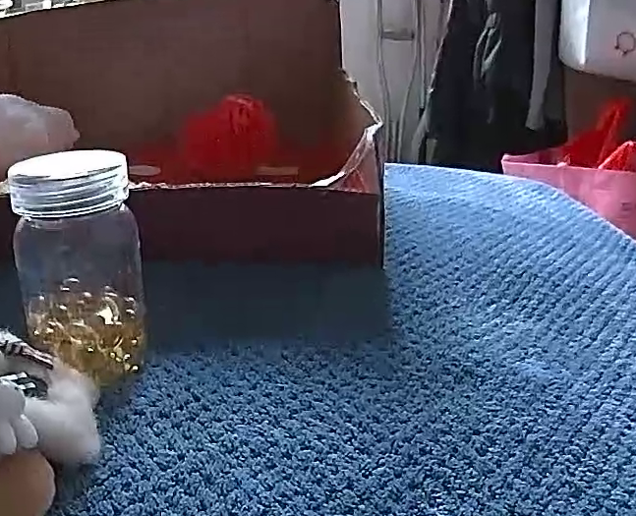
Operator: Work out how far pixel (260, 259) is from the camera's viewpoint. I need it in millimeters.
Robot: Approximately 297mm.
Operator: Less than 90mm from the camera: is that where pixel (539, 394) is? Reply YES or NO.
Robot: NO.
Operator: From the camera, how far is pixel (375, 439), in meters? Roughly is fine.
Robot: Approximately 0.18m.
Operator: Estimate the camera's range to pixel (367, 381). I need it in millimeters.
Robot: Approximately 214mm.
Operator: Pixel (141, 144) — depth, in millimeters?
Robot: Approximately 526mm.
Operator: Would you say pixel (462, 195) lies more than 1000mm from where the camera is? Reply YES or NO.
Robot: NO.
